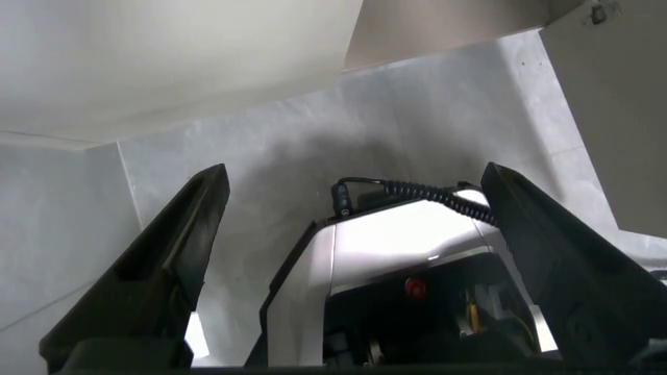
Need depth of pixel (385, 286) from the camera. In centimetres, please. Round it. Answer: 48 centimetres.
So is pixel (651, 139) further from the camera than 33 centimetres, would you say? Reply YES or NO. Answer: YES.
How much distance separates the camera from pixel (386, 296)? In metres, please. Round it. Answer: 0.48 metres.
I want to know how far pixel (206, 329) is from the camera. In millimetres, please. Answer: 688 millimetres.
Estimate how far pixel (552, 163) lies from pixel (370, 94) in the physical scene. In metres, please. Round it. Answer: 0.40 metres.
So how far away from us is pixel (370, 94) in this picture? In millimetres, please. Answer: 630 millimetres.
